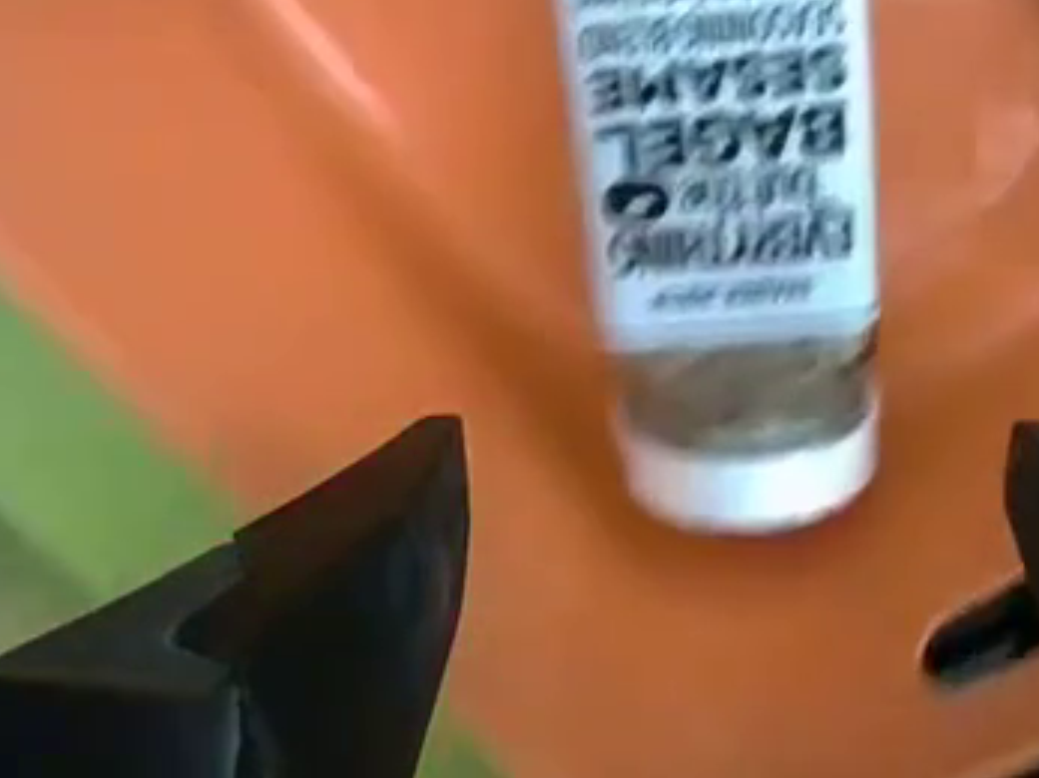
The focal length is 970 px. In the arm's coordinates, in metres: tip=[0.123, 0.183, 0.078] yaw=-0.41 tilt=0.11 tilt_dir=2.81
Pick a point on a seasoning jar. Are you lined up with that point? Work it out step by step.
Seasoning jar: pixel (714, 169)
Spot straight below the gripper: (751, 328)
Gap right in the picture ≈ -0.006 m
Gap up in the picture ≈ 0.024 m
Picture right, in the arm's axes = (cos(yaw), sin(yaw)) = (cos(-0.41), sin(-0.41)) = (0.917, -0.399)
Picture up, in the arm's axes = (-sin(yaw), cos(yaw)) = (0.399, 0.917)
Move = gap right × picture right + gap up × picture up = -0.006 × (0.917, -0.399) + 0.024 × (0.399, 0.917) = (0.004, 0.024) m
Target = tip + move = (0.123, 0.183) + (0.004, 0.024) = (0.127, 0.207) m
Length of the move = √(0.004² + 0.024²) = 0.024 m
Lined up (within 0.02 m)? 0.024 ≥ 0.02, so no
